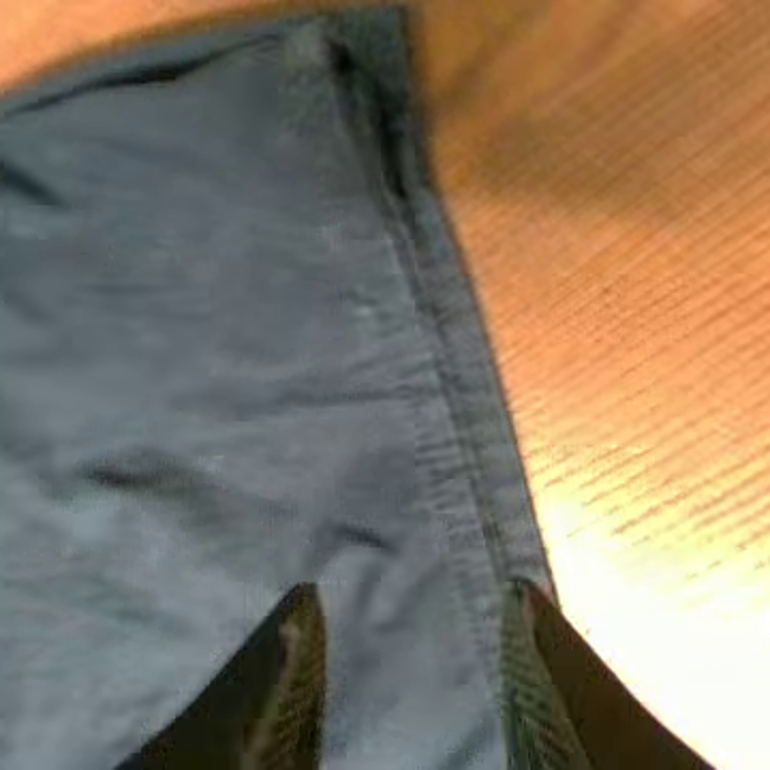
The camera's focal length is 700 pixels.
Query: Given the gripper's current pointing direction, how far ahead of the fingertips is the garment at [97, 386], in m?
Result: About 0.133 metres along the axis.
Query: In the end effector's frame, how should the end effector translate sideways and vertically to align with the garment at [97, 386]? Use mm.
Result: It's 103 millimetres left and 24 millimetres down in the gripper's frame.
